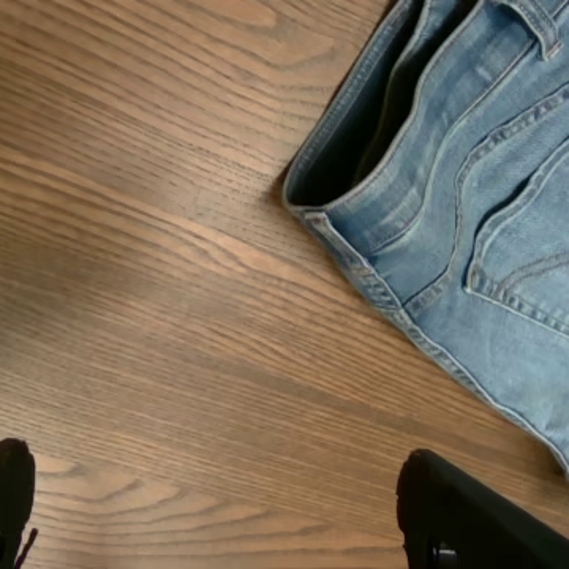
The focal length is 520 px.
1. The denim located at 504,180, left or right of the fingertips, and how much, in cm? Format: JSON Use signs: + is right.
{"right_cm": 18.5}
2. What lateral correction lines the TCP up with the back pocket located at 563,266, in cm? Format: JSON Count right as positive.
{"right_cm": 24.0}
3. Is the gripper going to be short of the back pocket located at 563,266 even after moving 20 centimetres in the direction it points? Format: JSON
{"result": true}
